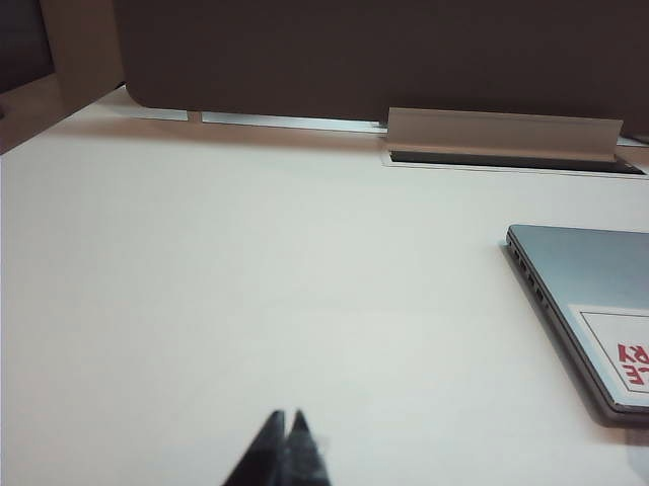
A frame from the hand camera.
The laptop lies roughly 36.8 centimeters from the fingertips.
